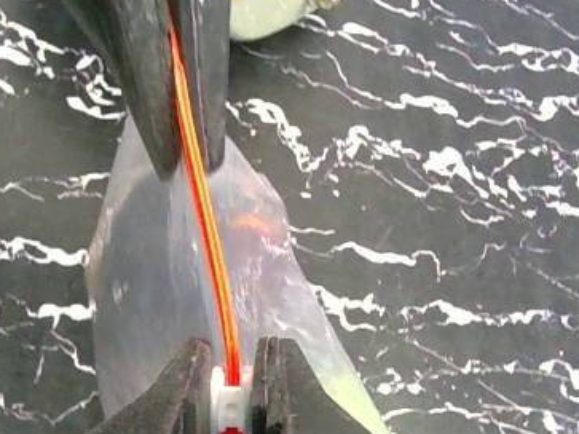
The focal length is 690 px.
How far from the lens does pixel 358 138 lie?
1.692 ft

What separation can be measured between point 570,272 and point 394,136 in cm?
17.4

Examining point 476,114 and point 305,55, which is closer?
point 305,55

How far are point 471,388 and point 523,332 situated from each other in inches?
2.71

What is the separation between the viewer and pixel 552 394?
481 millimetres

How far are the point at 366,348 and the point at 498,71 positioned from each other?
301mm

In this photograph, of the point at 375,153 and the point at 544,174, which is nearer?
the point at 375,153

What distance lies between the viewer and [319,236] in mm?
464

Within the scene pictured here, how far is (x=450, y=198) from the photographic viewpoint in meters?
0.525

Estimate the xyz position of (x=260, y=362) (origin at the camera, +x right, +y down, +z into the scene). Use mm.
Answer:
(-5, 26, 123)

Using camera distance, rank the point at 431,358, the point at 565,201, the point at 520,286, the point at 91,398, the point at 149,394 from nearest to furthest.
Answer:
the point at 149,394 → the point at 91,398 → the point at 431,358 → the point at 520,286 → the point at 565,201

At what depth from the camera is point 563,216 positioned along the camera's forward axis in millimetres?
565

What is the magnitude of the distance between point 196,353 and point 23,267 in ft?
0.930

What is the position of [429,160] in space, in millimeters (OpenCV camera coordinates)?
(107, -42, 535)

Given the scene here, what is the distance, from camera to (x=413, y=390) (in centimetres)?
43.9

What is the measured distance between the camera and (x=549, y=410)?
0.474 meters

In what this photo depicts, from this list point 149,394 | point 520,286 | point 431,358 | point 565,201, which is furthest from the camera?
point 565,201

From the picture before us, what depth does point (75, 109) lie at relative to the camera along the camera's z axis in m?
0.436

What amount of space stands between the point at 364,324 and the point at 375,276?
0.037 metres

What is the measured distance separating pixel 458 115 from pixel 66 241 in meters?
0.330

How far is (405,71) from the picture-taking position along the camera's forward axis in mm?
567

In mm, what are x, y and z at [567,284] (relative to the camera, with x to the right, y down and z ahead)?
(214, 53, 533)

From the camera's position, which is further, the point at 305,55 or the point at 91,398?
the point at 305,55
